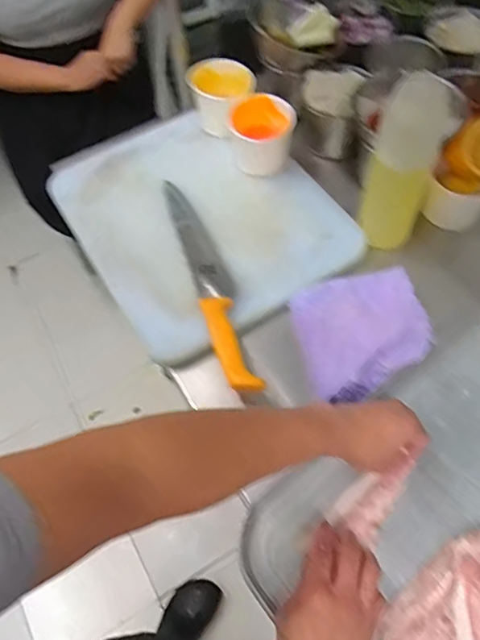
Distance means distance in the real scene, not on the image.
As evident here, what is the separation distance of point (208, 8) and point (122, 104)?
579 millimetres

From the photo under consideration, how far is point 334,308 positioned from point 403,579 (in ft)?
1.05

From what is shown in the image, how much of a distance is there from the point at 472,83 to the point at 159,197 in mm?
514

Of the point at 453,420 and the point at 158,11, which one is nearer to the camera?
the point at 453,420

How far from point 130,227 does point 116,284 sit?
0.280ft

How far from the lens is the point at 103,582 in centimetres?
127.8

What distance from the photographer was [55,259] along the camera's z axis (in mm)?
1810

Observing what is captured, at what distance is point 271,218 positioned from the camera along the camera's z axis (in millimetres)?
732

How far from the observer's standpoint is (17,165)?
1.40 meters

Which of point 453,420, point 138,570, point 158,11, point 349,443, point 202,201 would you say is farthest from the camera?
point 138,570

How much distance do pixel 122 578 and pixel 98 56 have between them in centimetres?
125.2

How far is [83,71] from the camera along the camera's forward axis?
118.7cm

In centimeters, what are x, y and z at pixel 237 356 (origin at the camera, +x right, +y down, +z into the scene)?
(-0.3, 4.3, 59.9)

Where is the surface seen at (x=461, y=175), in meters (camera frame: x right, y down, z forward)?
(0.288, -0.188, 0.667)

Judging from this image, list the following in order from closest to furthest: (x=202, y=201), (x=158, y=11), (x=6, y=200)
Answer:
(x=202, y=201)
(x=158, y=11)
(x=6, y=200)

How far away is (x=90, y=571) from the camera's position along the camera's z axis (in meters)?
1.27

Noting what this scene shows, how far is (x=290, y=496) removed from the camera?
0.56m

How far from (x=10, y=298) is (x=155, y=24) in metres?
1.10

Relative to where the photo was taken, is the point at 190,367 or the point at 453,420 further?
the point at 190,367

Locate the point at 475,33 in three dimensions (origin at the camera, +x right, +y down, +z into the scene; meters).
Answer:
(0.407, -0.494, 0.884)

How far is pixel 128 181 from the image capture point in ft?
2.54

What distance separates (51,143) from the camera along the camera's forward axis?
1354 mm

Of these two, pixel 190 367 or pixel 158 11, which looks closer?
pixel 190 367
